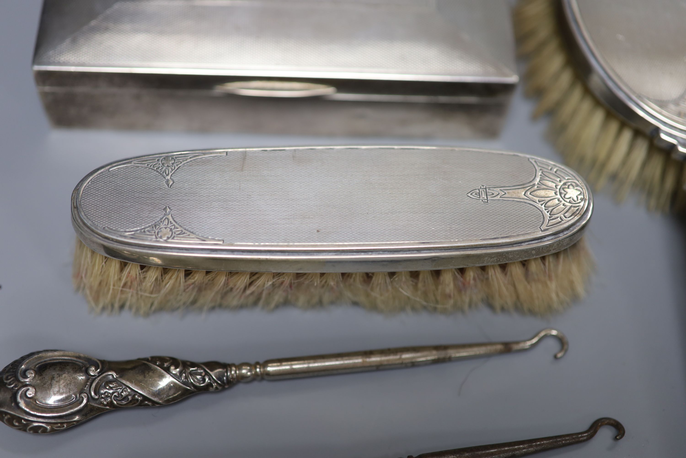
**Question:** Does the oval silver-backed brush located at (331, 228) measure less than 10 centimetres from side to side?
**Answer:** yes

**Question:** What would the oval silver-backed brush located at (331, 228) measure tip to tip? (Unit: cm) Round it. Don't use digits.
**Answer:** sixteen centimetres

